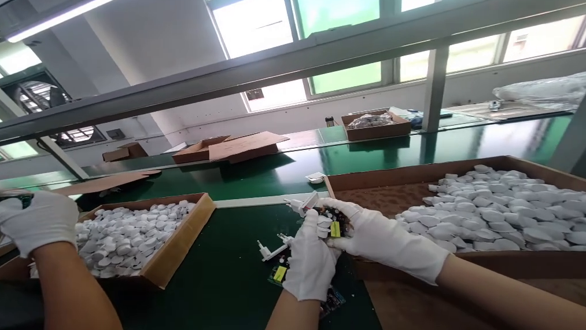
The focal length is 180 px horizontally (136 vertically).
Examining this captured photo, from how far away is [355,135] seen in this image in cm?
87.3

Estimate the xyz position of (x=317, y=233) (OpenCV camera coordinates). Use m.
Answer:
(0.031, 0.117, 0.253)

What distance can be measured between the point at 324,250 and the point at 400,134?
779mm

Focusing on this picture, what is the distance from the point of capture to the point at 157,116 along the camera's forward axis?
6.532 ft

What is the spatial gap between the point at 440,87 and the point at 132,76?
8.305 ft

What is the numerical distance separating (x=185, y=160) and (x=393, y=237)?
1087 millimetres

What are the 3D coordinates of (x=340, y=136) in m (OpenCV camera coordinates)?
(0.262, -0.218, 1.030)

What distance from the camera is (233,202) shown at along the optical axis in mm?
555

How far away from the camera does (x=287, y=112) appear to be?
2.255 m

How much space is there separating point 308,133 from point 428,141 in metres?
0.587

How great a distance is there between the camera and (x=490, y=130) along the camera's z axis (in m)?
2.436

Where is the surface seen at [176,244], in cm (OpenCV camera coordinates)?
(-23.1, 20.6, 35.6)

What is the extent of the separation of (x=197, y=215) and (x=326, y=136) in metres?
0.842

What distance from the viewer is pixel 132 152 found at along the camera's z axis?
2.422 m

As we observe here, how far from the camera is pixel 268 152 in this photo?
0.874m

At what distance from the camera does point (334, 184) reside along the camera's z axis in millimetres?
479

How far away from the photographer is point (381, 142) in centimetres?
87.6
